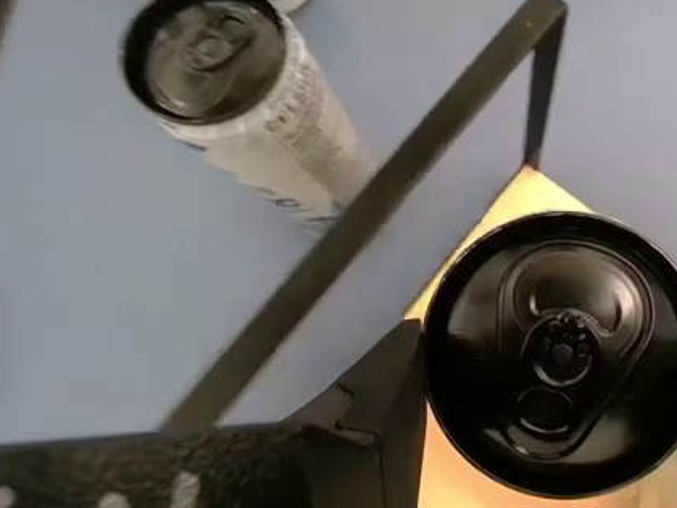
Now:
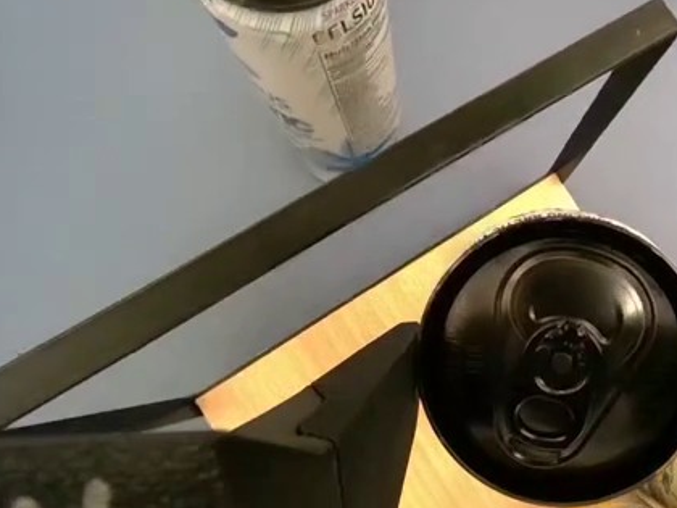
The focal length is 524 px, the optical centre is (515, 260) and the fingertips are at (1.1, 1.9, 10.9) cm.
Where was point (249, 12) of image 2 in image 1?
[209, 127]
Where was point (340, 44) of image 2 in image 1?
[293, 124]
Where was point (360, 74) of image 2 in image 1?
[321, 143]
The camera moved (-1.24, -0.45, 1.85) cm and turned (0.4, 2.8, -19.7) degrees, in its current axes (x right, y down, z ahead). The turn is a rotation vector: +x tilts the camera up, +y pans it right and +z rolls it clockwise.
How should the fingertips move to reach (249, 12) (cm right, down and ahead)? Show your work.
In image 1: (209, 127)
Lens distortion: small
Corrected for the turn = (209, 127) rotated by (-0.4, -2.8, 19.7) degrees = (240, 25)
Disparity in y = 25 - 12 = 13 px
Pixels from centre = 25 - 260 = -235 px
Depth = (focal length * move down - pixels from centre * move ahead) / disparity = (524 * (-0.45) - (-235) * 1.85) / 13 = (-235.8 - (-434.75)) / 13 = 198.95 / 13 = 15.3 cm
Right of the camera = (x - centre x) * depth / focal length = (249 - 515) * 15.3 / 524 = -7.8 cm
Down from the camera = (y - centre y) * depth / focal length = (12 - 260) * 15.3 / 524 = -7.2 cm
From the fingertips = (right, down, depth) - fingertips = (-7.8, -7.2, 15.3) - (1.1, 1.9, 10.9) = (-8.9, -9.1, 4.4) cm
Is that point where the fingertips would close? no
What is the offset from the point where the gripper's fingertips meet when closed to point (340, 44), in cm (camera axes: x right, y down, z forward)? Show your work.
In image 1: (293, 124)
Lens distortion: small
Corrected for the turn = (293, 124) rotated by (-0.4, -2.8, 19.7) degrees = (323, 53)
Disparity in x = 323 - 340 = -17 px
Pixels from centre = 323 - 515 = -192 px
Depth = (focal length * move right - pixels from centre * move ahead) / disparity = (524 * (-1.24) - (-192) * 1.85) / (-17) = (-649.76 - (-355.2)) / (-17) = -294.56 / (-17) = 17.3 cm
Right of the camera = (x - centre x) * depth / focal length = (340 - 515) * 17.3 / 524 = -5.8 cm
Down from the camera = (y - centre y) * depth / focal length = (44 - 260) * 17.3 / 524 = -7.1 cm
From the fingertips = (right, down, depth) - fingertips = (-5.8, -7.1, 17.3) - (1.1, 1.9, 10.9) = (-6.9, -9.0, 6.4) cm
Is that point where the fingertips would close? no
